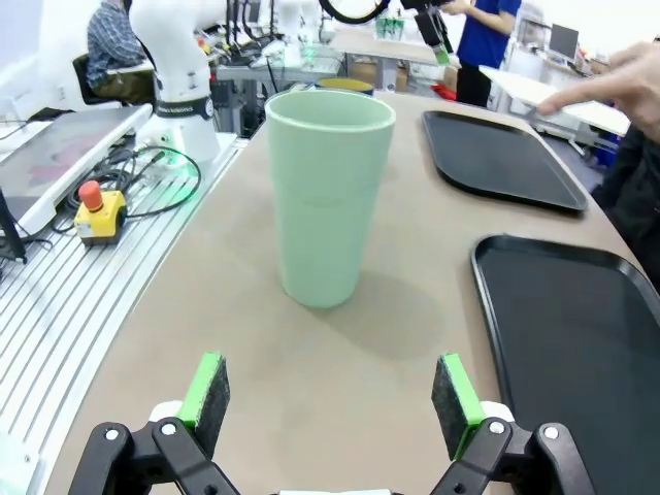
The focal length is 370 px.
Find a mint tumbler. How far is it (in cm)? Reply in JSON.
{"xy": [328, 197], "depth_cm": 23.8}
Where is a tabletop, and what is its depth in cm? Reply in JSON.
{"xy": [259, 352], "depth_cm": 27.9}
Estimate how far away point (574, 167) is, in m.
2.995
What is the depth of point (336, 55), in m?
1.948
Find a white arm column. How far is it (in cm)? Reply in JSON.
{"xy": [173, 53], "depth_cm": 60.0}
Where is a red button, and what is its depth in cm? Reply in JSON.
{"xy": [98, 219], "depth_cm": 52.7}
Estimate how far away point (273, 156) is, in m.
0.239
